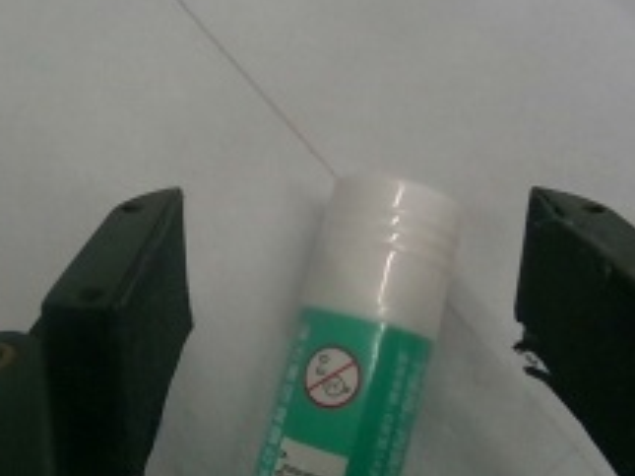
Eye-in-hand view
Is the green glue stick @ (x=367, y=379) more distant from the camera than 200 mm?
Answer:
No
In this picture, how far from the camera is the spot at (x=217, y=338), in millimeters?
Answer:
132 mm
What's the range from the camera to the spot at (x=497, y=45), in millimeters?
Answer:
147 mm
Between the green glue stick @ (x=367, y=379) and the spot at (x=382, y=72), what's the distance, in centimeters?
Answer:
7.3 cm
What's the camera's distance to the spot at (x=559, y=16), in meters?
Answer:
0.149 m
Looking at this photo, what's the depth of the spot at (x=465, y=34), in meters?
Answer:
0.148 m
